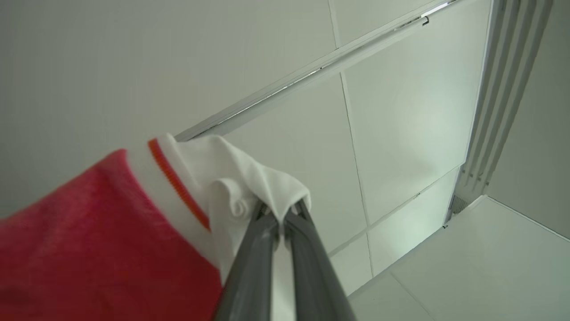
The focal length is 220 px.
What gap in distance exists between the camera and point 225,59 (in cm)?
49.9

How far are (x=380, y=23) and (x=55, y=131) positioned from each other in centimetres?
84.2

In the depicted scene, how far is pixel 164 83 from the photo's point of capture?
47.6cm

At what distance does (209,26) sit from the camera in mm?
458

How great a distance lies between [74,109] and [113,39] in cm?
16.4

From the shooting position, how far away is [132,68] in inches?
17.35

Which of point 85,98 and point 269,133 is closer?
point 85,98

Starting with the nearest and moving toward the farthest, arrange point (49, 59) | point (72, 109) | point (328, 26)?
point (49, 59) → point (72, 109) → point (328, 26)

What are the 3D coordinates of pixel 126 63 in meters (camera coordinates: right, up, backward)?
(-0.324, 0.221, -0.433)

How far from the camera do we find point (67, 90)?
0.41 meters

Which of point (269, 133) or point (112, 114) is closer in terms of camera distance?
point (112, 114)

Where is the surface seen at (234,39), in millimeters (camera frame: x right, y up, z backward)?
(-114, 299, -488)

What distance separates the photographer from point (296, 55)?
557 mm

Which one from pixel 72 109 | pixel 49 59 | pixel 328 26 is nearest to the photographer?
pixel 49 59

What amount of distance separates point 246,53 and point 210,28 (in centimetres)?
9.0

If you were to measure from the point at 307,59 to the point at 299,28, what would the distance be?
7.5 centimetres

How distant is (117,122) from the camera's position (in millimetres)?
471

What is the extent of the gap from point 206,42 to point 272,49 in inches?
6.01

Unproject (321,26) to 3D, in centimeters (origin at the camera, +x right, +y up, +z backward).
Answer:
(9.3, 37.2, -54.9)

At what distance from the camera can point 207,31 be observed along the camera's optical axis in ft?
1.51

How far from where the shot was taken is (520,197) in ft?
3.73

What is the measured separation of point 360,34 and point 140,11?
1.729ft

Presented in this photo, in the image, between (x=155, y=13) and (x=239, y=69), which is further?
(x=239, y=69)
